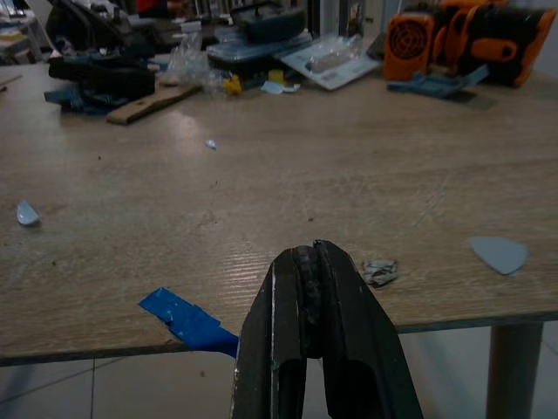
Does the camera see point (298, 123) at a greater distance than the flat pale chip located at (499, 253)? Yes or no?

yes

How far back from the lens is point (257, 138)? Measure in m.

0.406 m

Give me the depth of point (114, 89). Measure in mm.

518 mm

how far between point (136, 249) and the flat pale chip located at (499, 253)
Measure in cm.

24.3 cm

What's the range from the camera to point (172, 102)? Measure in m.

0.523 m

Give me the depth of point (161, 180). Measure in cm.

34.1 cm

